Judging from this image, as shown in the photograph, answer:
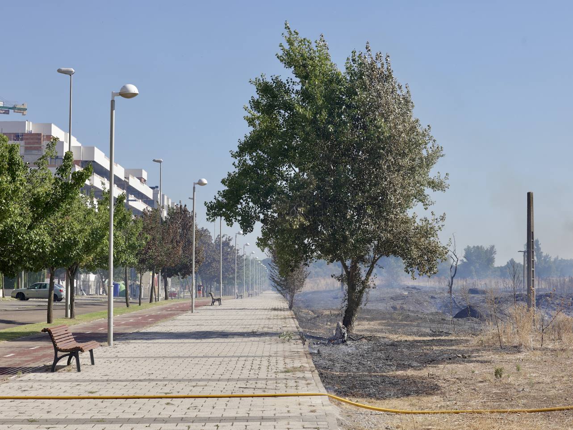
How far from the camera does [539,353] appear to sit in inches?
727

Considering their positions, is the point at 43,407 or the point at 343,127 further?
the point at 343,127

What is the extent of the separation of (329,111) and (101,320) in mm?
14535

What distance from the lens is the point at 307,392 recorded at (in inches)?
415

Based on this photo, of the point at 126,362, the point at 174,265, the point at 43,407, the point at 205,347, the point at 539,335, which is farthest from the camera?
the point at 174,265

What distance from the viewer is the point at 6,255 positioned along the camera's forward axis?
21723mm

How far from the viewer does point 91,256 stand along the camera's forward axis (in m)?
28.9

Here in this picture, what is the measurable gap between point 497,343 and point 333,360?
634cm

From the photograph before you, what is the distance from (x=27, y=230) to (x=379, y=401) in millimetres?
13225

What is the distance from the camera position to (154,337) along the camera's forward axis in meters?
21.4

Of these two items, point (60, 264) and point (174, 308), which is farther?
point (174, 308)

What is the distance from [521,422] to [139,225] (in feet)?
112

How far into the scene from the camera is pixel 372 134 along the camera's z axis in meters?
22.8

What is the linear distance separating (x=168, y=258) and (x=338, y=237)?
32.9m

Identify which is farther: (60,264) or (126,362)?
(60,264)

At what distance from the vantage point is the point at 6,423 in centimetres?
833

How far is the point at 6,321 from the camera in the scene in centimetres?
2911

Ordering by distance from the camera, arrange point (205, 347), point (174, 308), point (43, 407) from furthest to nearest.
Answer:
1. point (174, 308)
2. point (205, 347)
3. point (43, 407)

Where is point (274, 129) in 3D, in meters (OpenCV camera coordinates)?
(-0.48, -3.40, 26.85)

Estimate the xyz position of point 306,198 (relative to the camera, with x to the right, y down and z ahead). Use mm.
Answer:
(713, -594, 23791)

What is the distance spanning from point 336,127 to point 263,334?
7.73 meters

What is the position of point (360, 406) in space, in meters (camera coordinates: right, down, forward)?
(1.15, 2.96, 10.36)

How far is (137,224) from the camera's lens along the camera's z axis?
41.8m
